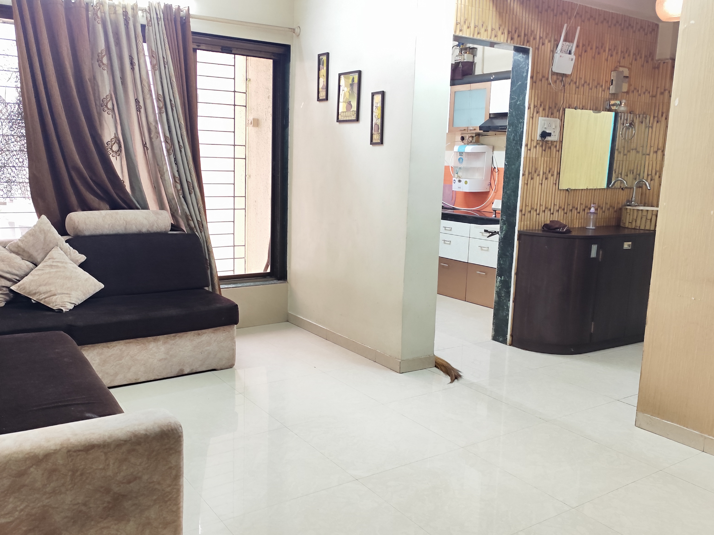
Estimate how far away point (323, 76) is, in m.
4.447
